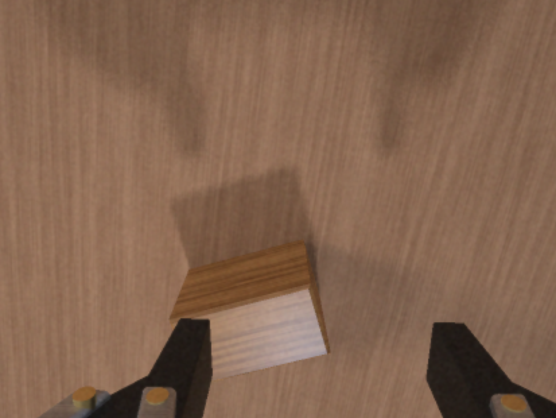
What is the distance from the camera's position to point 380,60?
171 mm

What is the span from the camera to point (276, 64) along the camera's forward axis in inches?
6.73

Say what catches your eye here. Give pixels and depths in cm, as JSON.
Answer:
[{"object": "block", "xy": [256, 309], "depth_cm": 15.4}]

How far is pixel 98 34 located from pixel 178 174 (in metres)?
0.06

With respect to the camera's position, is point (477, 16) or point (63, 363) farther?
point (63, 363)

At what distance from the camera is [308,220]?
18.9 centimetres

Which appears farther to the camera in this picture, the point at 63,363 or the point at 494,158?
the point at 63,363

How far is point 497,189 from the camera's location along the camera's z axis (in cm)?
18.6

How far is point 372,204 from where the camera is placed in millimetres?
188

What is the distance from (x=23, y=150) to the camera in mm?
180

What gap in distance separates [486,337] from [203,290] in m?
0.13

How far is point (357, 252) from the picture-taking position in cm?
19.4

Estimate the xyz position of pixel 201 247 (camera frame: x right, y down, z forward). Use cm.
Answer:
(-3.2, 1.6, 19.3)

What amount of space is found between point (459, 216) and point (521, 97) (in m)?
0.05

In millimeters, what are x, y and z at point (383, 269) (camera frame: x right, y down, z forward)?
(44, 25, 196)

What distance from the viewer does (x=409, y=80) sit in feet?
0.57

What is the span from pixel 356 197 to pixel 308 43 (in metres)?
0.06
